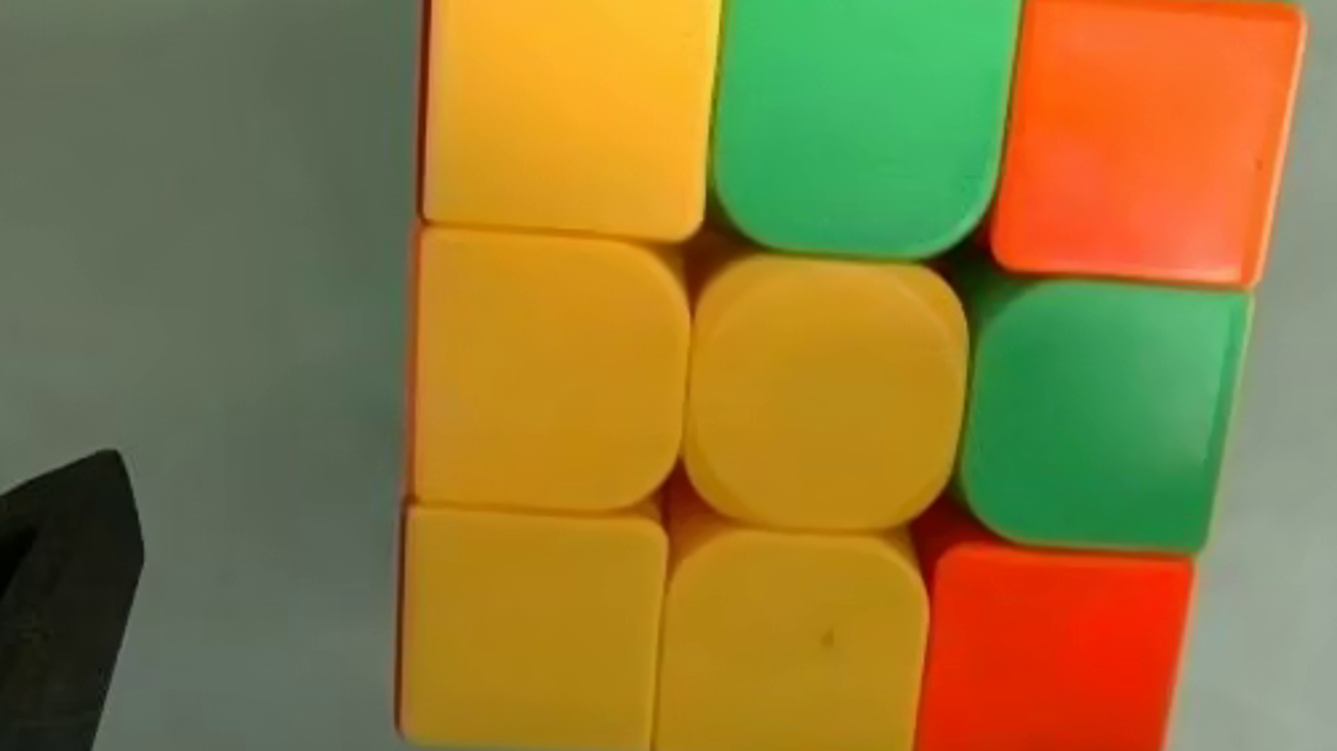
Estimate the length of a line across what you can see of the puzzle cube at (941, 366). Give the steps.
True size ≈ 5.5 cm
Edges: (412, 331), (1239, 387)
Size in the image = √((1239 - 412)² + (387 - 331)²) = 829 px
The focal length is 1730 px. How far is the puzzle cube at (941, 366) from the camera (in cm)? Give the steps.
Depth = focal length × true size / size in the image = 1730 × 5.5 / 829 = 11.5 cm
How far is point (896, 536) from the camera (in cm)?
11.9
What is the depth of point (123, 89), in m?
0.16
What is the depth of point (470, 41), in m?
0.11
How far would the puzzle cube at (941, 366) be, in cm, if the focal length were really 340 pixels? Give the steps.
Depth = focal length × true size / size in the image = 340 × 5.5 / 829 = 2.3 cm
